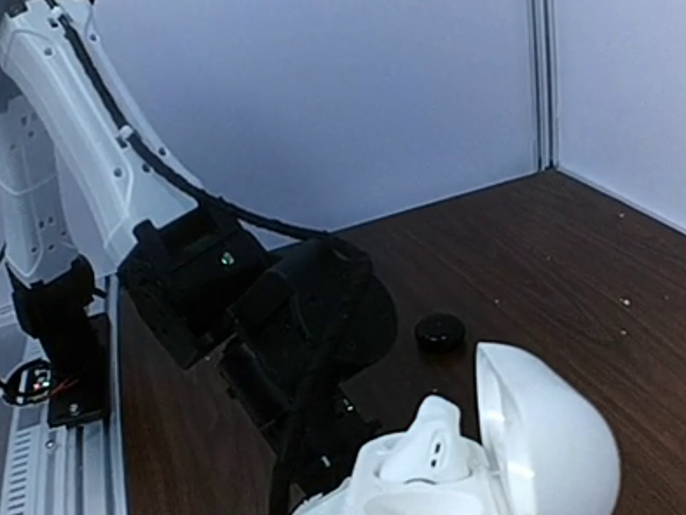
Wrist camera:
Input: I want to know how far the spot at pixel (126, 199) is from the spot at pixel (459, 93). Answer in mm. No need to be exact. Reply in plain English.
Output: That's roughly 677 millimetres.
Input: In three-dimensional space, how far apart are the spot at pixel (646, 96) and the spot at pixel (110, 330), in mm? No need to be exact. Reply in plain English.
Output: Around 769 millimetres.
Input: I'd like the distance from the camera to the spot at pixel (489, 461). Answer in mm. No need to be exact. Reply in plain English.
Output: The spot at pixel (489, 461) sits about 85 millimetres away.
